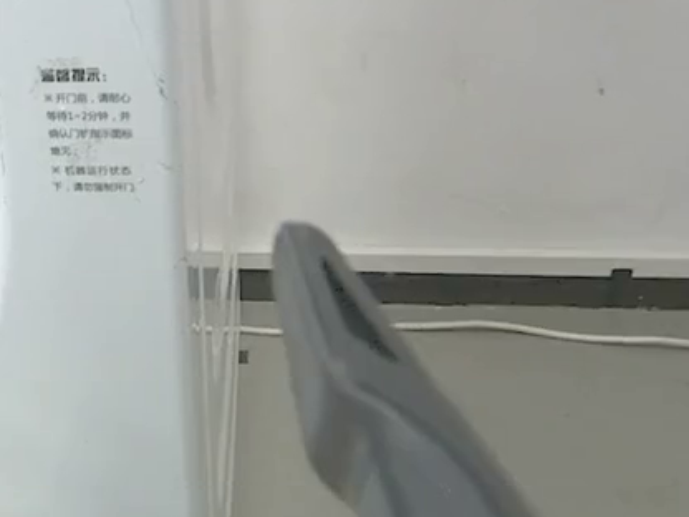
| measured depth of the spot at pixel (x=158, y=169) (millimetres) | 266 |
| measured depth of the spot at pixel (x=476, y=345) (millimetres) | 909 |
| measured depth of the spot at pixel (x=542, y=95) (millimetres) | 839 |
